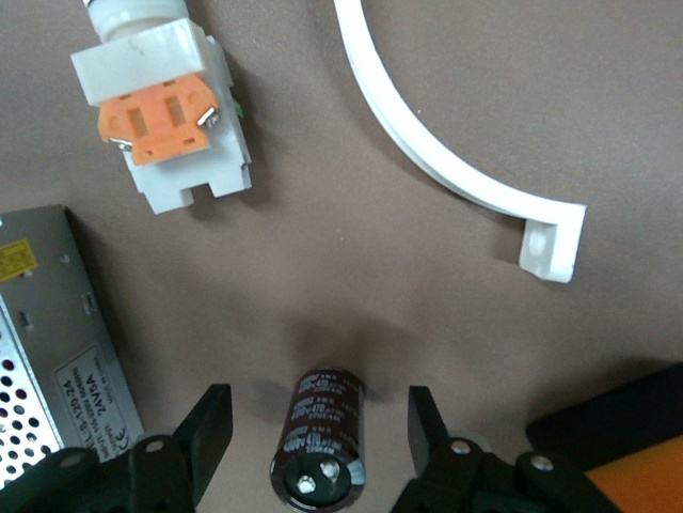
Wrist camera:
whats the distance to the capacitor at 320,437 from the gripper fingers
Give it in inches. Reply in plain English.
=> Measured at the fingertips, my distance to the capacitor at 320,437 is 1.7 inches.
